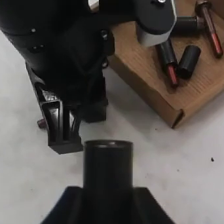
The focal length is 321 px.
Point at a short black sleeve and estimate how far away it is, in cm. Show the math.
Position in the image: (188, 60)
Edge pixels: (181, 78), (195, 45)
Span in the image = √((195 - 181)² + (78 - 45)²) = 36 px
True span ≈ 3.7 cm
Distance = focal length × true span / span in the image = 321 × 3.7 / 36 = 33.0 cm
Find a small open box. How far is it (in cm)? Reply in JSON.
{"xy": [177, 116], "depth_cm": 29.7}
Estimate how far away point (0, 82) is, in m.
0.341
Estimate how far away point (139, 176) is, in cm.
29.9
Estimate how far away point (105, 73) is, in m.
0.348
